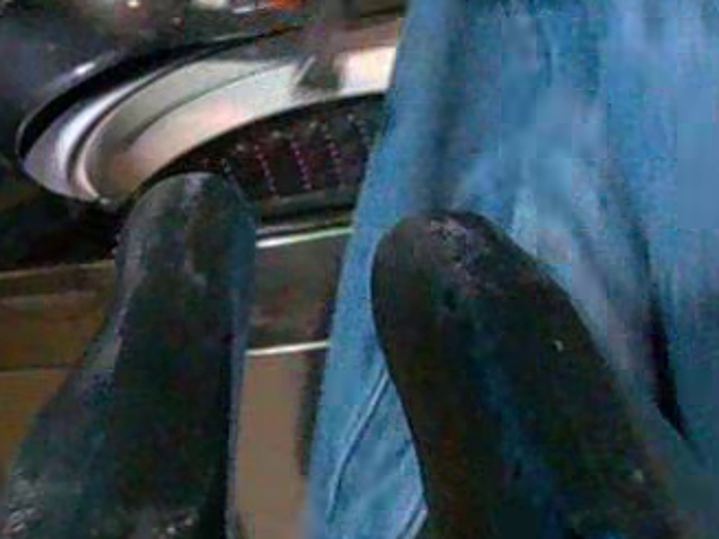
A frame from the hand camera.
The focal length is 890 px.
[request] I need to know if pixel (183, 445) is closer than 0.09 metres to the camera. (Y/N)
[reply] Y.
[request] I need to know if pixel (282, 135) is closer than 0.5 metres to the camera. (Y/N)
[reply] N.
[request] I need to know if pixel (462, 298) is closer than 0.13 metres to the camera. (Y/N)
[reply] Y.
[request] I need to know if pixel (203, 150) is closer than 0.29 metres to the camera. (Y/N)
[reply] N.
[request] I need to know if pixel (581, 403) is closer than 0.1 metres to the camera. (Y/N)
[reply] Y.
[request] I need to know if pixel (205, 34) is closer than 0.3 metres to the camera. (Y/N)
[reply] N.
